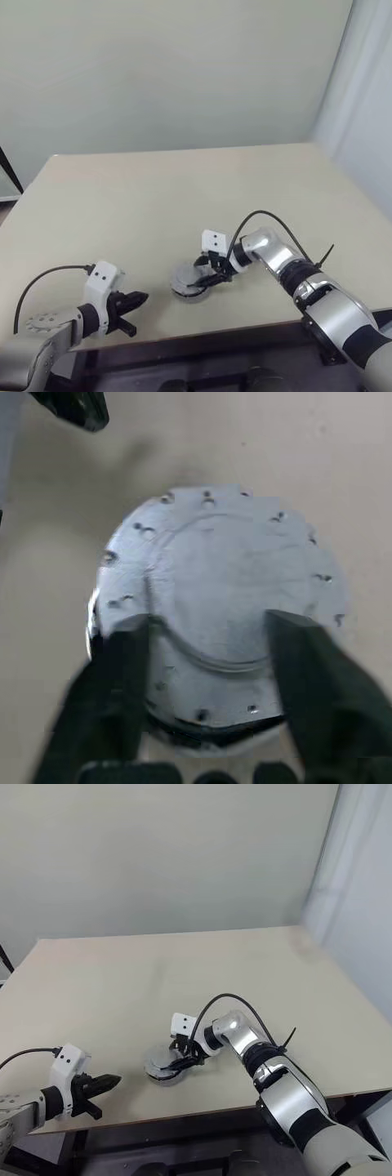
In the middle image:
- In this photo, does the spot at (x=294, y=607) lie less than 4.5cm from the point the shot was taken from? Write 1 for yes and 0 for no.
- 0
- depth check: the spot at (x=371, y=679) vs the spot at (x=129, y=548), which is farther
- My answer is the spot at (x=129, y=548).
- If I'm looking through this camera, how far away is the lid seen at (x=233, y=579)?
- 11.0cm.
- I need to know: is the spot at (x=193, y=602) over 5cm from the camera? Write 1 for yes and 0 for no.
- 1
